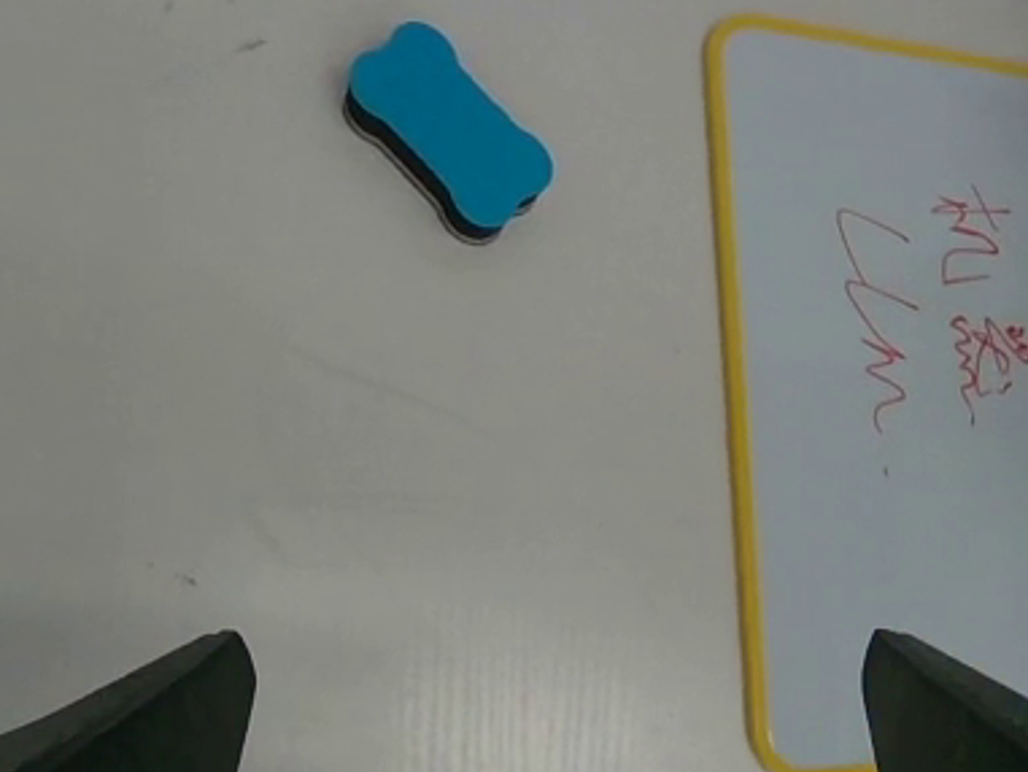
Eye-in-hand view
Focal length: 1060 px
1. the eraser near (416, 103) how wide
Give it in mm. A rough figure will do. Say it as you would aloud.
thirty-eight millimetres
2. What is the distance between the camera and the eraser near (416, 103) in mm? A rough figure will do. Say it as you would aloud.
three hundred fifty-three millimetres
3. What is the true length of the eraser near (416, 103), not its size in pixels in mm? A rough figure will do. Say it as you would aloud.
seventy-one millimetres
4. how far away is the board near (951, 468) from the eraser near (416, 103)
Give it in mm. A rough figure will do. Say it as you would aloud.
two hundred forty-four millimetres
